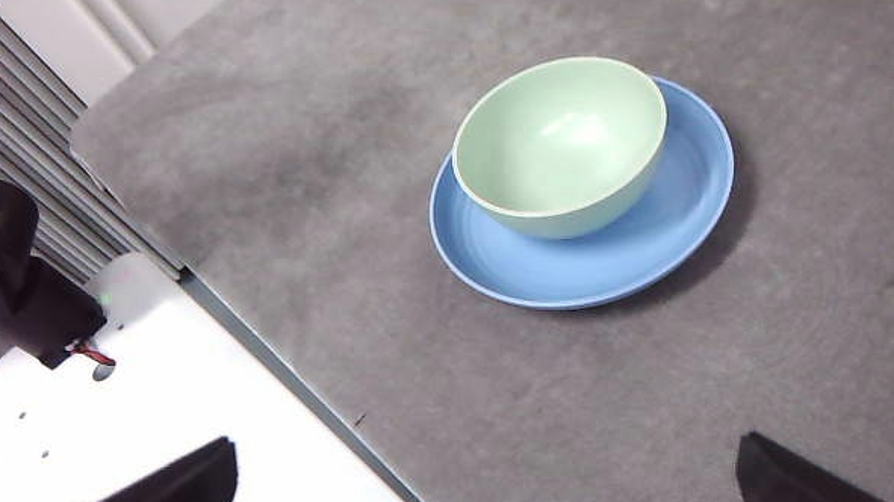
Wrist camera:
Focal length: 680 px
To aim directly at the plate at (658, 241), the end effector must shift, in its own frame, down.
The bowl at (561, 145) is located 38.2cm from the end effector's fingertips.
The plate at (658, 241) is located 32.2cm from the end effector's fingertips.
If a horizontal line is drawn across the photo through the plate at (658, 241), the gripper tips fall below it.
